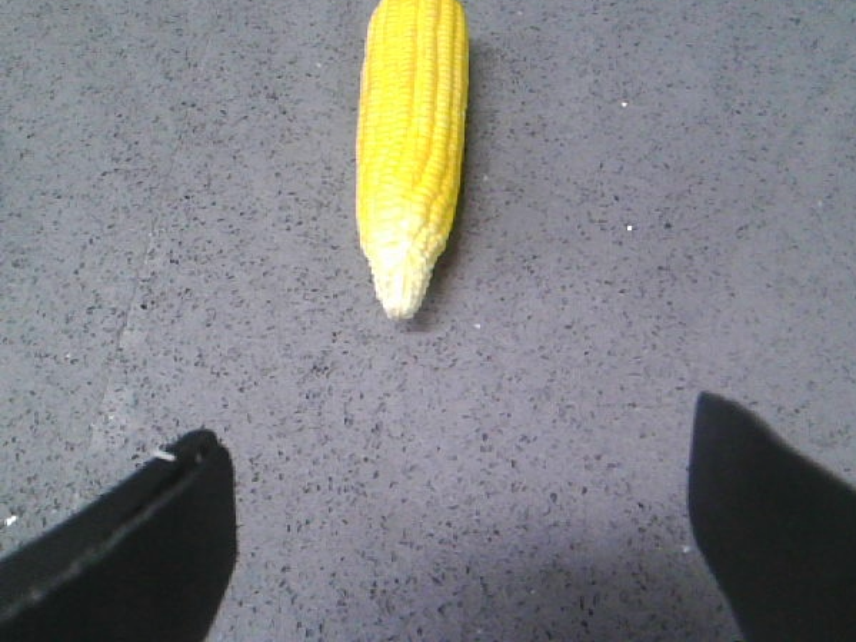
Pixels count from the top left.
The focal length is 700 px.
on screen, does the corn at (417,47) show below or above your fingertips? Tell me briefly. The corn at (417,47) appears above the fingertips in the frame.
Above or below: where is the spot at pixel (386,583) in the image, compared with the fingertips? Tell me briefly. The spot at pixel (386,583) appears below the fingertips in the image.
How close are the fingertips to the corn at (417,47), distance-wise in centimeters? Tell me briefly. Roughly 25.3 cm.
